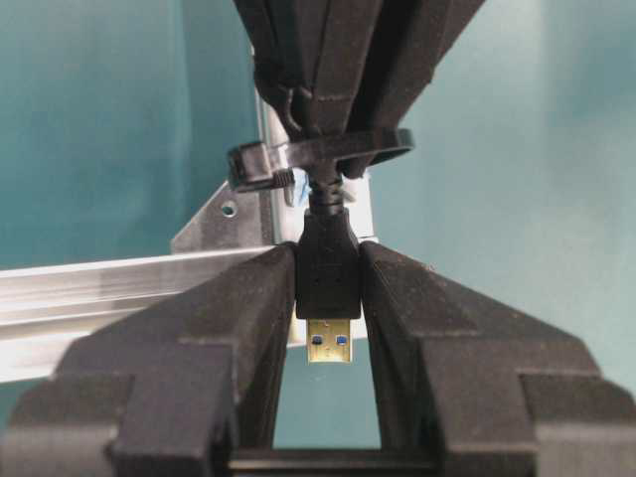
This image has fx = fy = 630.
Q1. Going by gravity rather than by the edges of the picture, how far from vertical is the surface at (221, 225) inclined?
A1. 82 deg

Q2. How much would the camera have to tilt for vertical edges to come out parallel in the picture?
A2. 79 deg

